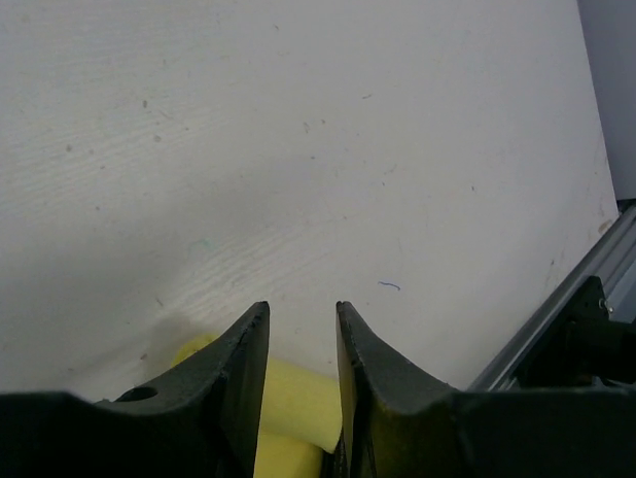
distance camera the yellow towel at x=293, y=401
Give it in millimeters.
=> Roughly 233 mm.
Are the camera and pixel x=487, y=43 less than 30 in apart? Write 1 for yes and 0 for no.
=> 1
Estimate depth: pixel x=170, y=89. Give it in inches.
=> It's roughly 8.7 in from the lens.
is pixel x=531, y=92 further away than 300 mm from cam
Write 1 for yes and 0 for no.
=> 1
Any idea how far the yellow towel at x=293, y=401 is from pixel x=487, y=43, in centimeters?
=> Around 37.0 cm.
